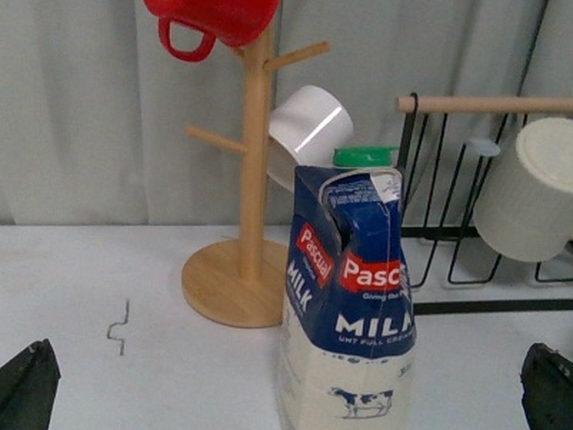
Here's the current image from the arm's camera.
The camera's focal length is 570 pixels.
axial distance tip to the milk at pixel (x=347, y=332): 14.9 cm.
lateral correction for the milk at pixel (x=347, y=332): Right.
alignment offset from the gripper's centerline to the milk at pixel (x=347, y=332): Right: 5.3 cm, then down: 12.3 cm.
